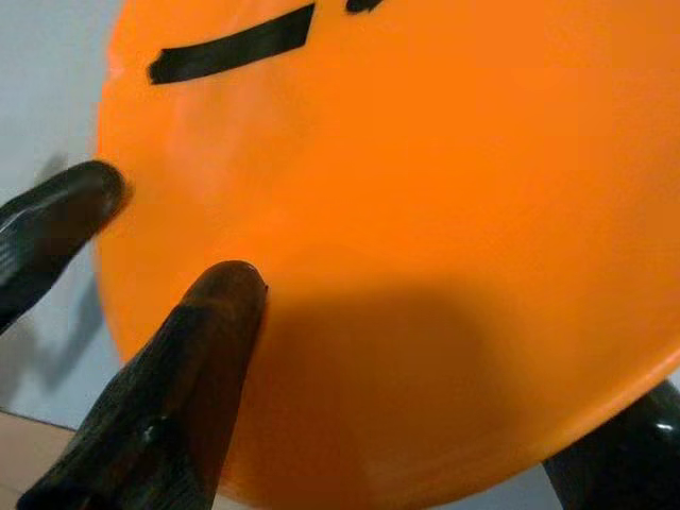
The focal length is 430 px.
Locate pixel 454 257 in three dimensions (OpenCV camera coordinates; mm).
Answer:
(22, 2, 82)

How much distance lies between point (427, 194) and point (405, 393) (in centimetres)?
4.1

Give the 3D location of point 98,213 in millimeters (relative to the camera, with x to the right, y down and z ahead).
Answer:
(-77, -11, 136)

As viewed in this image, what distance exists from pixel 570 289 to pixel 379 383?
3.6cm

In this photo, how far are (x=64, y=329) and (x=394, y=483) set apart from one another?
0.505ft

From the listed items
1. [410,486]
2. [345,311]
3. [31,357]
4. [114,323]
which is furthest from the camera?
[31,357]

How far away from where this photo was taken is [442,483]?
2.50 inches

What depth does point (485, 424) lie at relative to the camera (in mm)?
65

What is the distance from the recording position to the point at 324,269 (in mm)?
99

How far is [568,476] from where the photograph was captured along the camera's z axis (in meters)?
0.064

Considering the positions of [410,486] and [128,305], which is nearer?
[410,486]

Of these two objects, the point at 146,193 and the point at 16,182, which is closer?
the point at 146,193

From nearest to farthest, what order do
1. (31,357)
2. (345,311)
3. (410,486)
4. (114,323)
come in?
1. (410,486)
2. (345,311)
3. (114,323)
4. (31,357)

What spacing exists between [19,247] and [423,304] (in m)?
0.113

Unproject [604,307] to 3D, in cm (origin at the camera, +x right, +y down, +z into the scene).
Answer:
(3.9, 0.9, 6.4)

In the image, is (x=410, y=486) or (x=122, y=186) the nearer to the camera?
(x=410, y=486)

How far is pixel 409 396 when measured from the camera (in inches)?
2.97

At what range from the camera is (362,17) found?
114mm

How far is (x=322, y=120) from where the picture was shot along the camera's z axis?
11.3 cm

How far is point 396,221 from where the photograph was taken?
93 millimetres

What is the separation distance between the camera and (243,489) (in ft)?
0.253

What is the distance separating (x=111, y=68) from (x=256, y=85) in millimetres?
70
